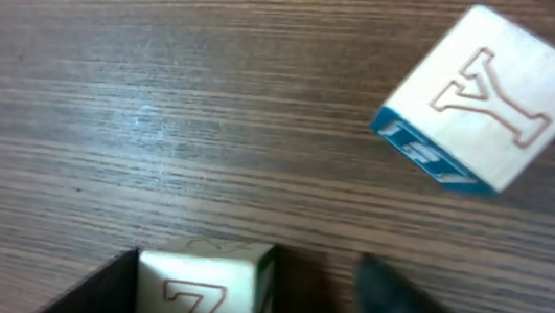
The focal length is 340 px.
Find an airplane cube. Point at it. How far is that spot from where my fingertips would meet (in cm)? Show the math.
Where the fingertips would meet: pixel (248, 268), depth ≈ 9.5 cm
Airplane cube: pixel (489, 97), depth ≈ 7.2 cm
Ahead = object depth - fingertip depth = 7.2 - 9.5 = -2.3 cm
Right of the fingertips ≈ 5.2 cm
Down from the fingertips ≈ -4.5 cm
Straight-line distance = √(ahead² + right² + down²) = √((-2.3)² + 5.2² + (-4.5)²) = 7.3 cm
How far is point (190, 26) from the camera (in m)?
0.125
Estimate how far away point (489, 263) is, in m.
0.093
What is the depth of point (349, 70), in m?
0.109
